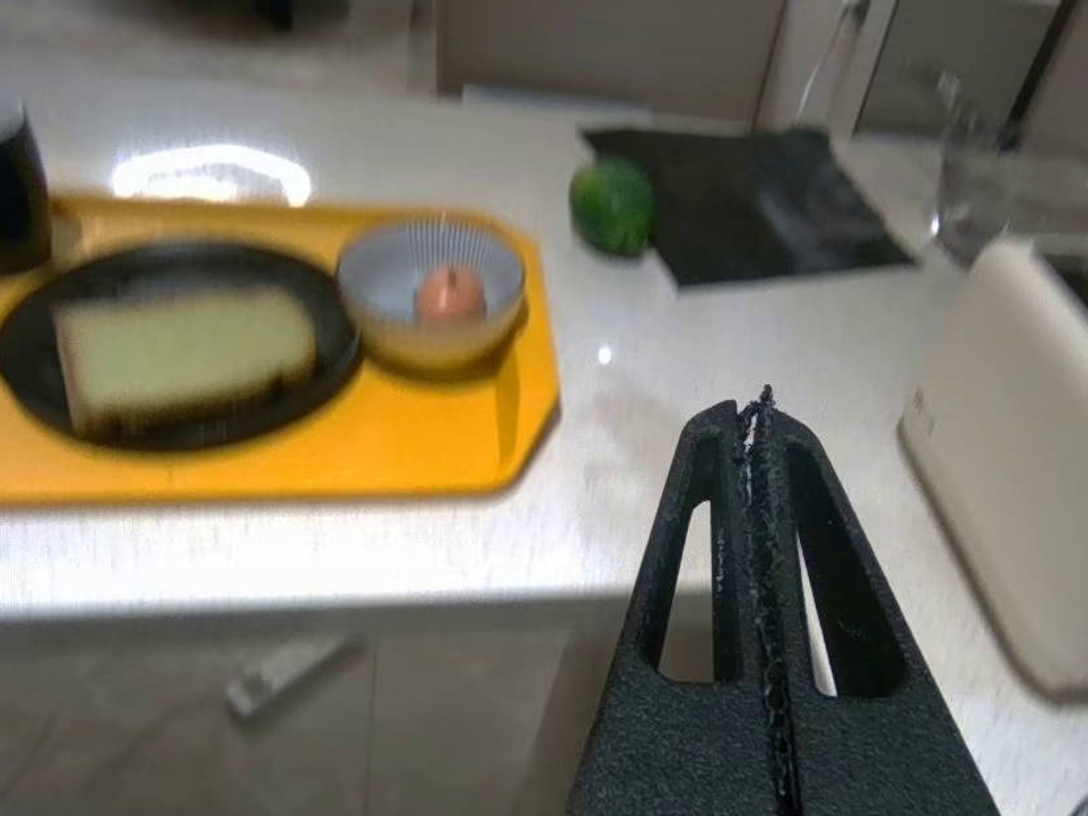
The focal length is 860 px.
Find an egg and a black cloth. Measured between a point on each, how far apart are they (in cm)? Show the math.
Egg: pixel (451, 291), depth ~ 53.8 cm
Black cloth: pixel (761, 212), depth ~ 77.3 cm
Gap in the image plane ~ 25.2 cm
Depth gap = 77.3 - 53.8 = 23.5 cm
Total distance = sqrt(gap in the image plane**2 + depth gap**2) = sqrt(25.2**2 + 23.5**2) = 34.5 cm
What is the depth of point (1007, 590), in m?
0.460
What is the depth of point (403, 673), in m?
1.323
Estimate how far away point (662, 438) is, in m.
0.548
